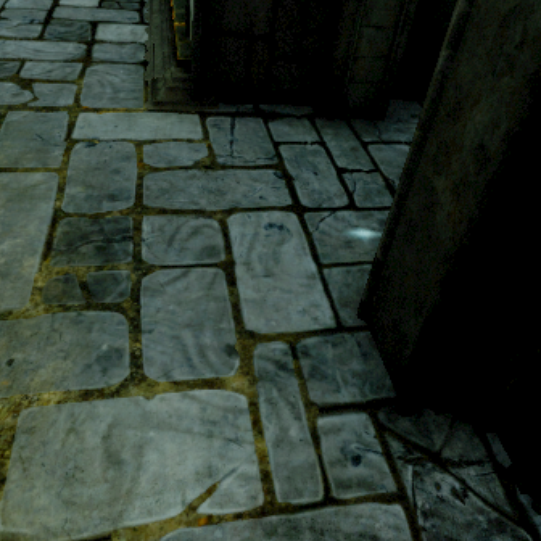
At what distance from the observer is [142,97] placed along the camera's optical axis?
400 cm

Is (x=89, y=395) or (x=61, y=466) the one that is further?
(x=89, y=395)

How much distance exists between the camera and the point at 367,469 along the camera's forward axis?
2.07 m

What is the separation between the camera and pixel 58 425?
2053 millimetres

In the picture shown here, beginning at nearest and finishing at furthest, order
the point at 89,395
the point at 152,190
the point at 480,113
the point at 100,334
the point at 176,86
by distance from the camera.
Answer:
the point at 480,113 < the point at 89,395 < the point at 100,334 < the point at 152,190 < the point at 176,86

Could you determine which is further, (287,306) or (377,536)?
(287,306)

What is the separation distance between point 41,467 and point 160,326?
2.40 ft

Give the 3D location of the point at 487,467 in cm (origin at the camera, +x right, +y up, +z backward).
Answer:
(86, -76, -213)

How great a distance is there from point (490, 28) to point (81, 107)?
125 inches

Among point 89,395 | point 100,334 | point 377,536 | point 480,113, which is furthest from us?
point 100,334

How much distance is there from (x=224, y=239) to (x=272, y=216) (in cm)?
37

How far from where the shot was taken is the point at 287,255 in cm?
286

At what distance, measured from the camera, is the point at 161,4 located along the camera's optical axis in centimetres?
535

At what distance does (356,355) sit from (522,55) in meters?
1.49

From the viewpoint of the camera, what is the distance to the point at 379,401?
2282 mm

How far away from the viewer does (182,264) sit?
2.74m

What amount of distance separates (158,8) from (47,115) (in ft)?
8.12

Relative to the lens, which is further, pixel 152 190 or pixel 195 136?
pixel 195 136

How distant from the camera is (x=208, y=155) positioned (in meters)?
3.50

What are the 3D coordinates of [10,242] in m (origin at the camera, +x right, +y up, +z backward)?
(-1.35, 0.16, -2.70)

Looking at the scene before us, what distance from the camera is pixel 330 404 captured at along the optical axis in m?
2.24

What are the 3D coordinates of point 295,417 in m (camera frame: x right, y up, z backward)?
(0.10, -0.58, -2.19)

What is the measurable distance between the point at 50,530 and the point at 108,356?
2.22 ft
